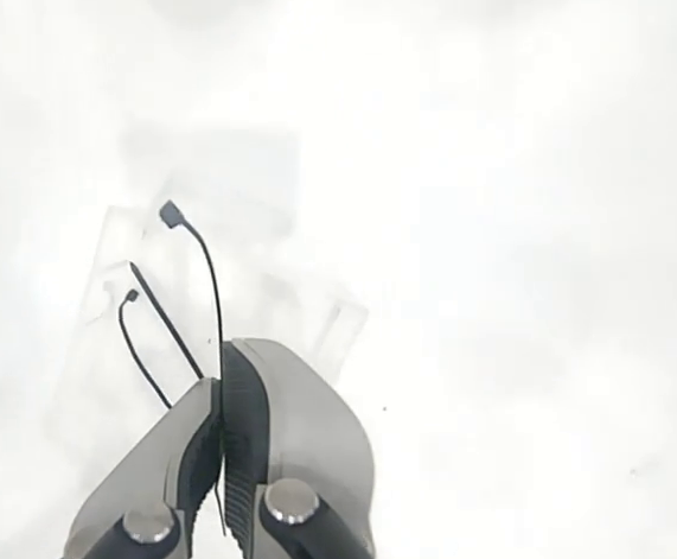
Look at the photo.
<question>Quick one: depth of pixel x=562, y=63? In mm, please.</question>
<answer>Roughly 213 millimeters.</answer>
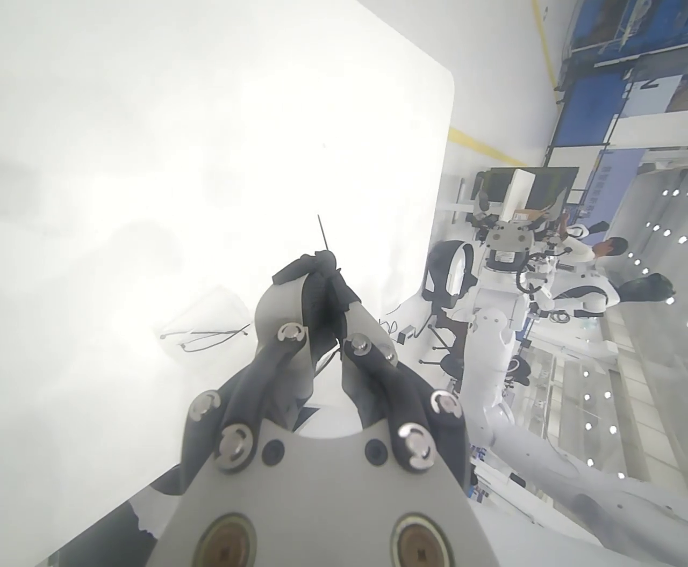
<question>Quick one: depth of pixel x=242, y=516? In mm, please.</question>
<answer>Roughly 50 millimeters.</answer>
